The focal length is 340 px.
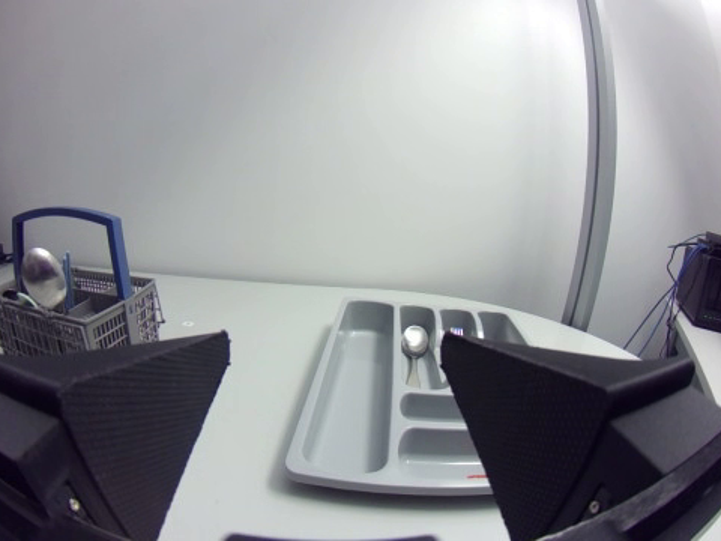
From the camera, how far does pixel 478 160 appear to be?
772mm

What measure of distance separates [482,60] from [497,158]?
10.09 inches

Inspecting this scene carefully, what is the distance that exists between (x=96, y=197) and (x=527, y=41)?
1.249 metres

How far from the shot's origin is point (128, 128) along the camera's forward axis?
2.195ft

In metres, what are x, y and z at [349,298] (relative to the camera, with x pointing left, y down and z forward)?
(0.018, 0.046, 0.563)

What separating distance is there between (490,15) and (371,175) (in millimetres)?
557

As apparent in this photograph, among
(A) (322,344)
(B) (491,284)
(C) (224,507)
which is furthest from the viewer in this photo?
(B) (491,284)

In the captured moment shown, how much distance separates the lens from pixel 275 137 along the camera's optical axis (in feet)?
2.359

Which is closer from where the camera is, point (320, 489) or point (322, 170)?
point (320, 489)

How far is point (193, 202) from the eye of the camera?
74.1 centimetres

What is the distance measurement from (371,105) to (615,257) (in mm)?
864

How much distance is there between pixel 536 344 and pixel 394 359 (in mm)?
326

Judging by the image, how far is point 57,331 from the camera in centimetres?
23.9

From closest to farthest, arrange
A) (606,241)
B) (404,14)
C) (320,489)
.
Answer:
(320,489) < (606,241) < (404,14)

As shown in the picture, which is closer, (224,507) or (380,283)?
(224,507)

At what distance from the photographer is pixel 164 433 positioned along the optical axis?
5.9 centimetres

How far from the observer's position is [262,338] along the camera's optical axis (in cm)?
51.6

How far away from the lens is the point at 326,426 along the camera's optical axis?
33.5 centimetres

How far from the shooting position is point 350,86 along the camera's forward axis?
70.0 cm

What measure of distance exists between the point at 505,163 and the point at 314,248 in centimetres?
52.3

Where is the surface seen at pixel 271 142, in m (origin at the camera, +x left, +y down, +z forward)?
(0.202, -0.292, 0.721)

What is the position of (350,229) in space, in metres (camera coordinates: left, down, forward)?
(0.022, -0.096, 0.792)

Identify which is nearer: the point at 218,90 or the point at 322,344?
the point at 322,344
